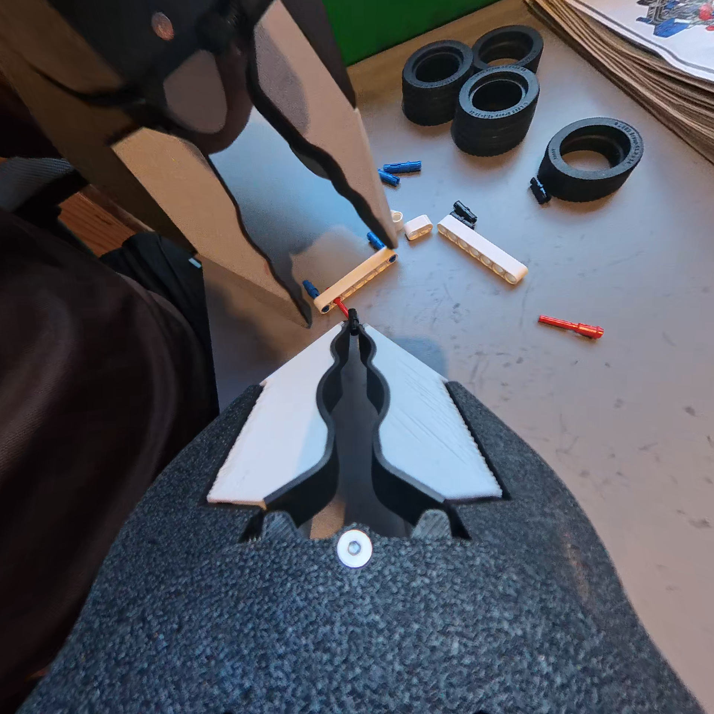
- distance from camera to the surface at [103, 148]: 10 centimetres
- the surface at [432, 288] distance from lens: 17 centimetres
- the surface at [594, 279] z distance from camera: 15 centimetres
